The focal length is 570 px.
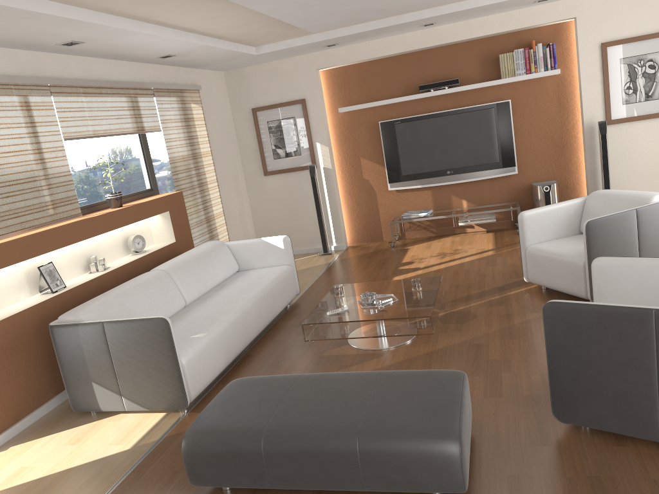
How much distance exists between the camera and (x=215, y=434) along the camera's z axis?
2.60 metres

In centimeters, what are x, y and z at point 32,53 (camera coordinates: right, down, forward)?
(-224, -146, 430)

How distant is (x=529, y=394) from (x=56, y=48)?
4128 millimetres

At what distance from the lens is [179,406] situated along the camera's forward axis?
3.52 meters

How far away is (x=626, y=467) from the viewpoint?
2.40 meters

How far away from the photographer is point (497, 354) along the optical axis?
367 cm

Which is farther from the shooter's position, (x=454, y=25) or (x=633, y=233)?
(x=454, y=25)

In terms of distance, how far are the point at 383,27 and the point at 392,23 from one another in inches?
4.0

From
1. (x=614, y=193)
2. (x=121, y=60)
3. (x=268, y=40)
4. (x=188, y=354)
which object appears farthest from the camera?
(x=268, y=40)

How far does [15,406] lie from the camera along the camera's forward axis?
3.72 m

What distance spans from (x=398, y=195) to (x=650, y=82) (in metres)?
3.07

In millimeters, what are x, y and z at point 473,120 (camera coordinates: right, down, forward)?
(1743, -1526, 6887)

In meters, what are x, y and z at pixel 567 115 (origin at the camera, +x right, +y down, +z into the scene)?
(2.79, -1.54, 6.69)

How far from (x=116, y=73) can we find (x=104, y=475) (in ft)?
12.0

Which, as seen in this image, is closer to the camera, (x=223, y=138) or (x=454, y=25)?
(x=454, y=25)

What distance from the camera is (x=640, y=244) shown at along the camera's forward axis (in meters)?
4.18

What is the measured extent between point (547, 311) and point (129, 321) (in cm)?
238

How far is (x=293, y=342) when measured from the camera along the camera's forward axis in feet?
14.7

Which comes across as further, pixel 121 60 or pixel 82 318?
pixel 121 60

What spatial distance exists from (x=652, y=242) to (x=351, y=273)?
2988 millimetres

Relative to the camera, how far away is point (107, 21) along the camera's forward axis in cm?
392

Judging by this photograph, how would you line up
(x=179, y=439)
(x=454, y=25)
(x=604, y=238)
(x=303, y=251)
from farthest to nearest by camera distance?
1. (x=303, y=251)
2. (x=454, y=25)
3. (x=604, y=238)
4. (x=179, y=439)

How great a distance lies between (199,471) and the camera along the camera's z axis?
103 inches
